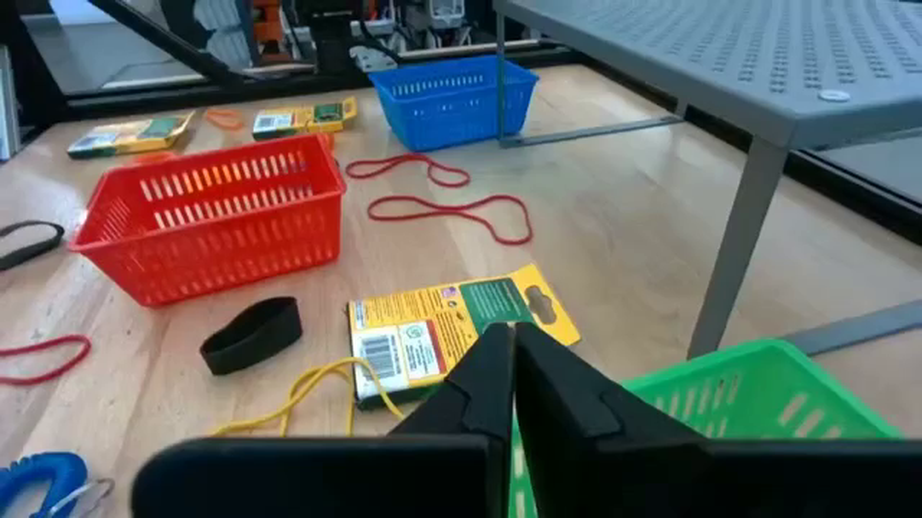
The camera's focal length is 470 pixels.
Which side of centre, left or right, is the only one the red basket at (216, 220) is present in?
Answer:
Left.
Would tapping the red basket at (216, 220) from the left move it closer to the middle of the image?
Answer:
Yes.
